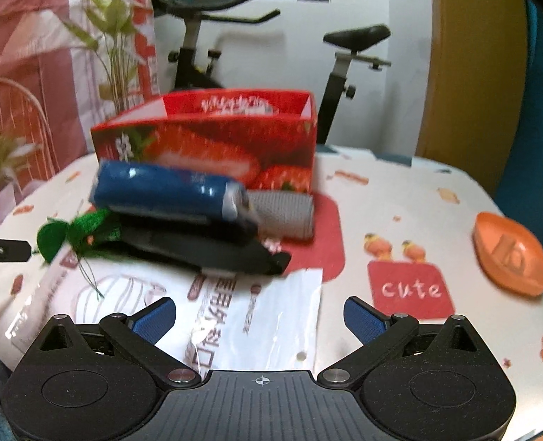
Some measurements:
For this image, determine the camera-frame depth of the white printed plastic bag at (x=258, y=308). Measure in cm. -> 21.0 centimetres, roughly.
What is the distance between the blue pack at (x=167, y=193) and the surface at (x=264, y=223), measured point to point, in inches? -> It's about 4.7 inches.
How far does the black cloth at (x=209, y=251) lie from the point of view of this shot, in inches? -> I'd estimate 8.5 inches.
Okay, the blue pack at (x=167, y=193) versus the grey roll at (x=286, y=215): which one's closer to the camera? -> Going with the blue pack.
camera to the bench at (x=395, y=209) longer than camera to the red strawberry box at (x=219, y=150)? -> Yes.
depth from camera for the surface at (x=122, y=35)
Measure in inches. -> I'd say 22.5 inches.
